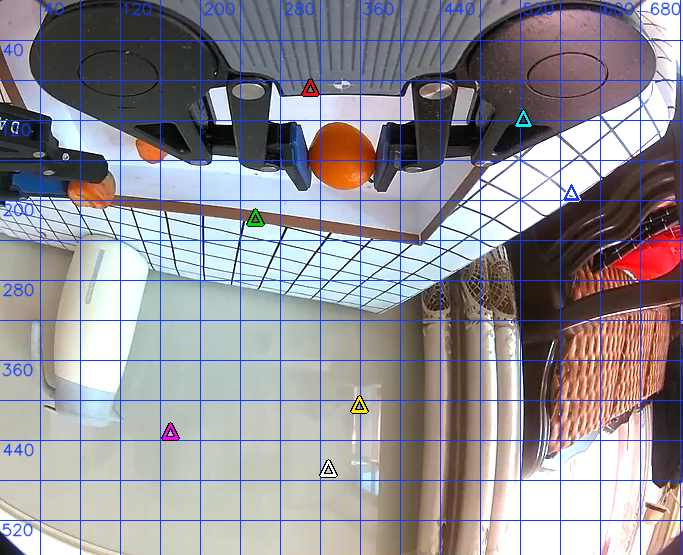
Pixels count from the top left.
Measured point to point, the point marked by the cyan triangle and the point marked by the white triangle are 59 centimeters apart.
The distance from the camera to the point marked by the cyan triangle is 7 centimeters.
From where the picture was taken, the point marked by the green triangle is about 25 centimeters away.
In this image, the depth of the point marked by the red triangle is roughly 6 centimeters.
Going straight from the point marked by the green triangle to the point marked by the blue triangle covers 30 centimeters.
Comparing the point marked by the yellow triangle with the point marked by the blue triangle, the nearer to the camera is the point marked by the blue triangle.
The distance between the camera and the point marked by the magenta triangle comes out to 41 centimeters.
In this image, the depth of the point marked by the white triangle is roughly 48 centimeters.
